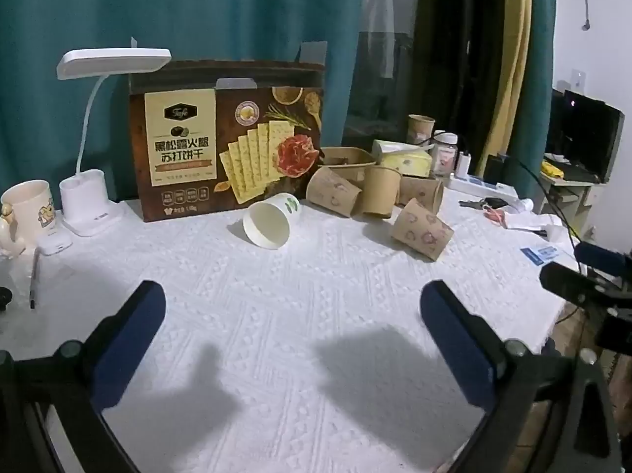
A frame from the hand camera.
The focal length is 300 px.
Would the cup overhang the gripper more than the cracker box seen at (222, 136) does?
No
Would the claim 'the mug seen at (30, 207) sits to the left of the cup from the camera's view' be a mistake?
No
Measuring each object's horizontal distance from the right edge of the image, which is farther, the cup or the white desk lamp?
The white desk lamp
Scanned at equal distance, which of the cracker box seen at (222, 136) or the cup would fill more pixels of a time-of-flight sensor's image?
The cracker box
